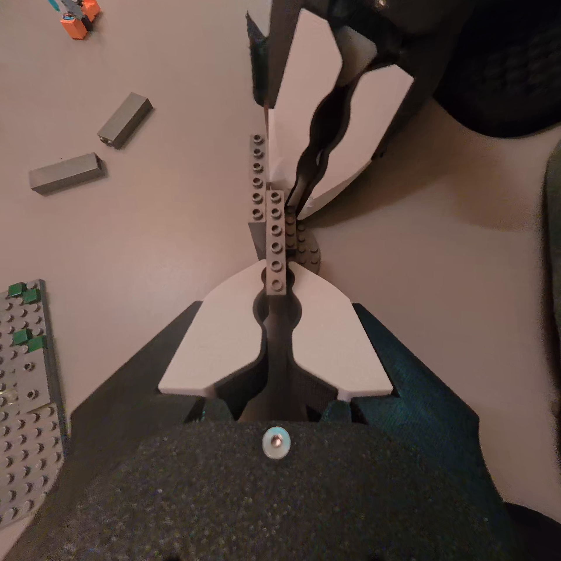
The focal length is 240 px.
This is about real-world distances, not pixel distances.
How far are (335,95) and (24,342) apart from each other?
0.866 feet

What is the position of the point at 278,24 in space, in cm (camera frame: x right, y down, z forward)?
(-0.1, -12.0, 11.0)

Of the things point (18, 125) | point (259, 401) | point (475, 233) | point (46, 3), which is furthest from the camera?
point (46, 3)

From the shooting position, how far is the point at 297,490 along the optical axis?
43 mm

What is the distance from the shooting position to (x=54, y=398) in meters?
0.136

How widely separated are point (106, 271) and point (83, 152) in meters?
0.108

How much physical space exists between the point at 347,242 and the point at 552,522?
17.8cm

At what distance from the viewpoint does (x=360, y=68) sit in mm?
133

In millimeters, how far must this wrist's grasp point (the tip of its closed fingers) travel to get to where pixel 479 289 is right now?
134

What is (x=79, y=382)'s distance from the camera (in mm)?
142

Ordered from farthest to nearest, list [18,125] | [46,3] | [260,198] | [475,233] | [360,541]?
1. [46,3]
2. [18,125]
3. [475,233]
4. [260,198]
5. [360,541]

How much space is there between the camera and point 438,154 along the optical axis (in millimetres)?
185

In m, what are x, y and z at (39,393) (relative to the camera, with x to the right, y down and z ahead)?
(-0.137, 0.064, 0.134)

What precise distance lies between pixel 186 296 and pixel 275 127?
0.377 ft

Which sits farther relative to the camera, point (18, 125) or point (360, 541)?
point (18, 125)

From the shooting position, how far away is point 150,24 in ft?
0.755

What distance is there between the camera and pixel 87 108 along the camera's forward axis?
0.202 metres

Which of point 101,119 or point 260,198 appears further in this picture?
point 101,119

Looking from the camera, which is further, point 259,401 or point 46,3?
point 46,3

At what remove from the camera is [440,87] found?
193mm

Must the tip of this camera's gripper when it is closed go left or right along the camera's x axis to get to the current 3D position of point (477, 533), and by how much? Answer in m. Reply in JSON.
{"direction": "right", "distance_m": 0.034}

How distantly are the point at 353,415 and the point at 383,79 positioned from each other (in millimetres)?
155

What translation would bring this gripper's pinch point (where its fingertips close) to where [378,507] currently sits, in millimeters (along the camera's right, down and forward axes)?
(18, 49, -103)

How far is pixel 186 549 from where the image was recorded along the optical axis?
0.119 feet

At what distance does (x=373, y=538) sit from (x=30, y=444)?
18.4 centimetres

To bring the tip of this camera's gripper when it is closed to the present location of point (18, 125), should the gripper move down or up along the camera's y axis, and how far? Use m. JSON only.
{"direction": "up", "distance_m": 0.120}

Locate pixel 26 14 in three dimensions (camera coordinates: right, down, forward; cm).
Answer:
(-25.5, -26.7, 23.6)
